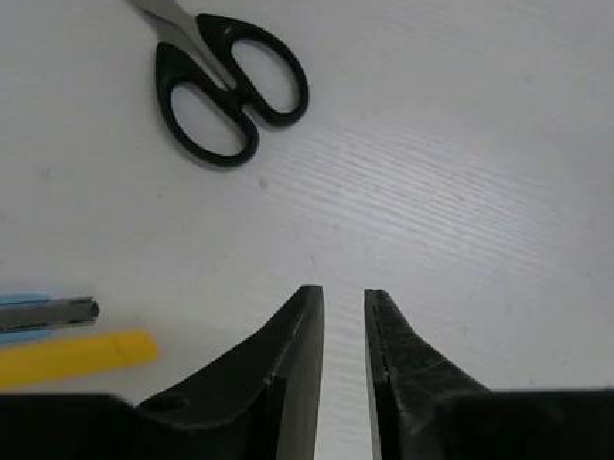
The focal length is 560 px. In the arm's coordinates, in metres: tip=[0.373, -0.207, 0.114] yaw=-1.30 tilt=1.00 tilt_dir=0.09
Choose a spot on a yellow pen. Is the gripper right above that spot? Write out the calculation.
Yellow pen: pixel (50, 358)
Where the gripper would land: (291, 294)
Offset right in the image ≈ -0.096 m
Offset up in the image ≈ -0.024 m
Image right, in the arm's axes = (cos(yaw), sin(yaw)) = (cos(-1.30), sin(-1.30)) = (0.267, -0.964)
Image up, in the arm's axes = (-sin(yaw), cos(yaw)) = (0.964, 0.267)
Move = offset right × image right + offset up × image up = -0.096 × (0.267, -0.964) + (-0.024) × (0.964, 0.267) = (-0.049, 0.086) m
New position = tip + move = (0.373, -0.207) + (-0.049, 0.086) = (0.324, -0.121) m
Length of the move = √((-0.049)² + 0.086²) = 0.099 m
Lined up (within 0.02 m)? 0.099 ≥ 0.02, so no
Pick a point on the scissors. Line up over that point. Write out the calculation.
Scissors: pixel (212, 36)
Where the gripper would land: (291, 294)
Offset right in the image ≈ -0.035 m
Offset up in the image ≈ 0.112 m
Image right, in the arm's axes = (cos(yaw), sin(yaw)) = (cos(-1.30), sin(-1.30)) = (0.267, -0.964)
Image up, in the arm's axes = (-sin(yaw), cos(yaw)) = (0.964, 0.267)
Move = offset right × image right + offset up × image up = -0.035 × (0.267, -0.964) + 0.112 × (0.964, 0.267) = (0.099, 0.064) m
New position = tip + move = (0.373, -0.207) + (0.099, 0.064) = (0.472, -0.143) m
Length of the move = √(0.099² + 0.064²) = 0.118 m
Already lined up (within 0.02 m)? 0.118 ≥ 0.02, so no
